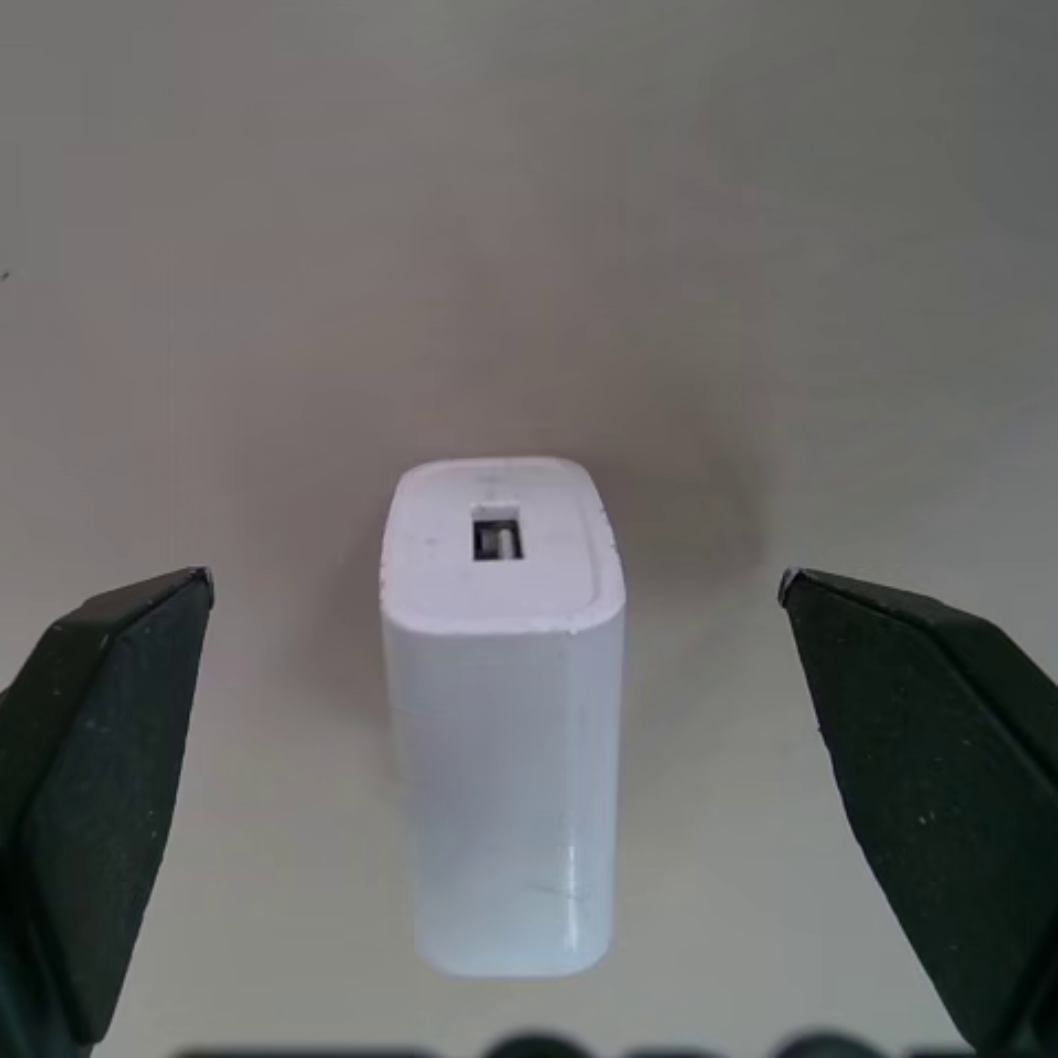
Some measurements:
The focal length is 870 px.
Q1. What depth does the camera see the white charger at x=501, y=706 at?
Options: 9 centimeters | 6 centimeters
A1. 9 centimeters

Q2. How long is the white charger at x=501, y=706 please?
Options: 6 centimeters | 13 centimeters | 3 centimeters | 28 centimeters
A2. 6 centimeters

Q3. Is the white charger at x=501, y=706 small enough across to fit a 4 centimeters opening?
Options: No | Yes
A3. Yes

